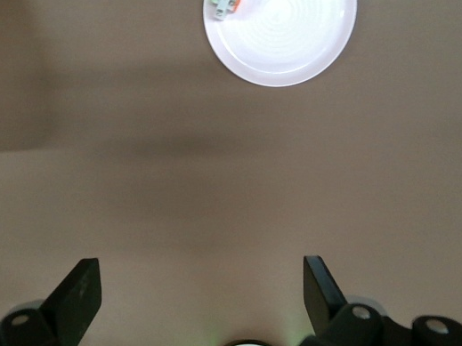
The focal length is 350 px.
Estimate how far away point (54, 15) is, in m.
0.462
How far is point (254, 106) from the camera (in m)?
0.478
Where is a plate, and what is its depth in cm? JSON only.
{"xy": [288, 29], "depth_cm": 43.9}
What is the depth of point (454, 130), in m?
0.463
